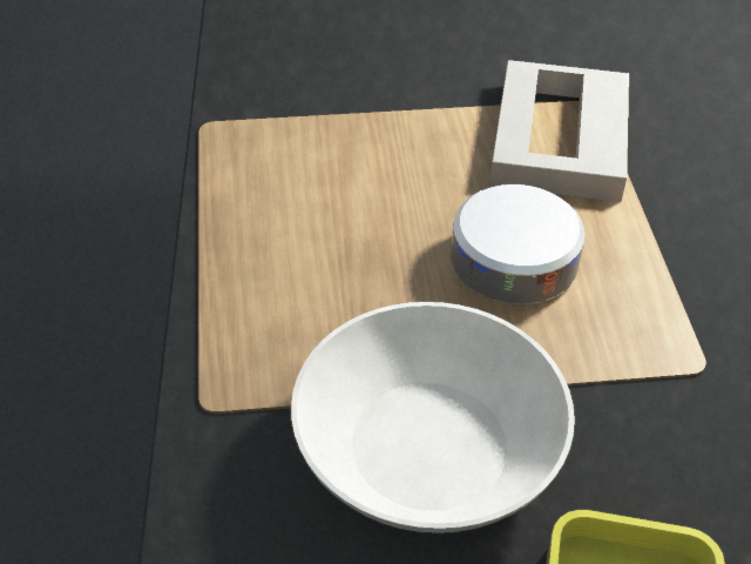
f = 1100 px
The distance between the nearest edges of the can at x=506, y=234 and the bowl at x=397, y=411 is 4.5 centimetres.
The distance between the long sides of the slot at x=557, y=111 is 3.5 centimetres.
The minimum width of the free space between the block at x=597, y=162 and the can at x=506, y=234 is 3.2 centimetres.
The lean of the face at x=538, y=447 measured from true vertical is 45 degrees.
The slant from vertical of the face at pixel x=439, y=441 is 90 degrees.
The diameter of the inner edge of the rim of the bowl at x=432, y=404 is 14.8 centimetres.
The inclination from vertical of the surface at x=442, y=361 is 49 degrees.
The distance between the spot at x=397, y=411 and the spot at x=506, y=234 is 14.1 centimetres.
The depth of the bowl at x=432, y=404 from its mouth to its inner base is 3.6 centimetres.
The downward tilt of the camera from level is 46 degrees.
